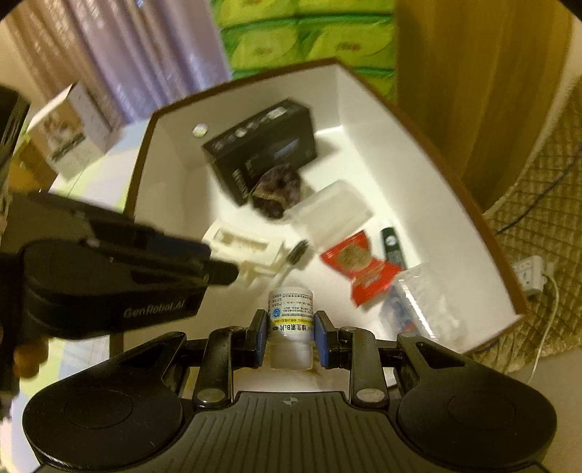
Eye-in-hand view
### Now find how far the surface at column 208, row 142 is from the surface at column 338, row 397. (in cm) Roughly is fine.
about 30 cm

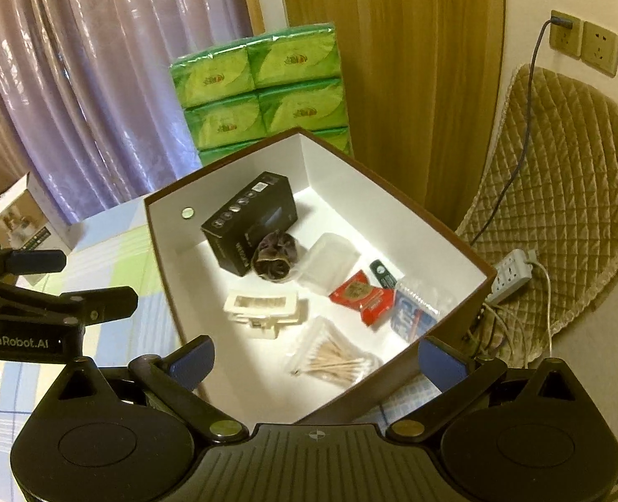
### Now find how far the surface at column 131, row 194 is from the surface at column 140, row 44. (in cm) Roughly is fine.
about 75 cm

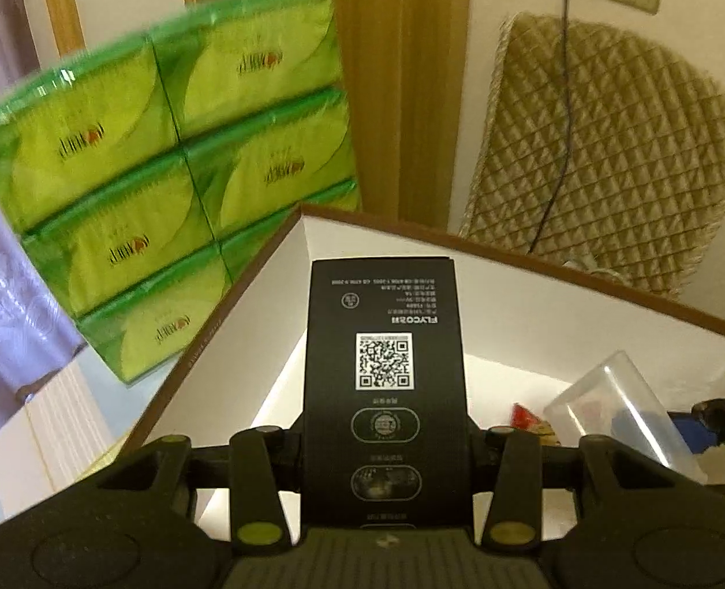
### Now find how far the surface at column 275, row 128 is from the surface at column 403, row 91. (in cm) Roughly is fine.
about 37 cm

